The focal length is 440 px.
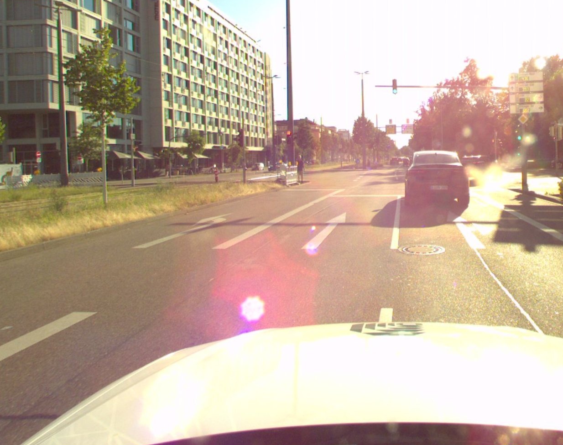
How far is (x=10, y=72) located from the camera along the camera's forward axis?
5576 cm

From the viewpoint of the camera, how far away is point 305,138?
72069 mm

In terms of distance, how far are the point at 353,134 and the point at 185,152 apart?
2498cm

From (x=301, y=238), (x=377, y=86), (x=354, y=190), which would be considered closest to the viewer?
(x=301, y=238)

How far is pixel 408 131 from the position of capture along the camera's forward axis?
238 feet

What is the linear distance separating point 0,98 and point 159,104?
20559 mm

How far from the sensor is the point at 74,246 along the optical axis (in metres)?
9.18

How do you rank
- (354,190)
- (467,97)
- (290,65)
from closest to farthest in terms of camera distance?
1. (354,190)
2. (290,65)
3. (467,97)

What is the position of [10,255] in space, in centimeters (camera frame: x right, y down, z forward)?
(-409, 43, 824)

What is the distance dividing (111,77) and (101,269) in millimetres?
9245

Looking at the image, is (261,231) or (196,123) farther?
(196,123)

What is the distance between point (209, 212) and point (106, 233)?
3.65 m

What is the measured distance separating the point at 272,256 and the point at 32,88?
57.4m

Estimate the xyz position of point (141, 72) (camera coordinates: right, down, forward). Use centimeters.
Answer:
(-2049, -2262, 7081)

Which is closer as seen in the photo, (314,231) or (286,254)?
(286,254)

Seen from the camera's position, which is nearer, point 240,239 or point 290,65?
point 240,239

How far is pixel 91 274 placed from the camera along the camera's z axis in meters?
6.93

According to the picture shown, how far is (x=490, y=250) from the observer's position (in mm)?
6768

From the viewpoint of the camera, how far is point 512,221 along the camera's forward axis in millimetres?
9399

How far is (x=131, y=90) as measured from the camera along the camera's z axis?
15.2m

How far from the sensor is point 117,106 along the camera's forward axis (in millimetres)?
15085

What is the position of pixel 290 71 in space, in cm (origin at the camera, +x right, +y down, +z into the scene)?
(61, -887, 2615)

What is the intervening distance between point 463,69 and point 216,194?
63.9 meters
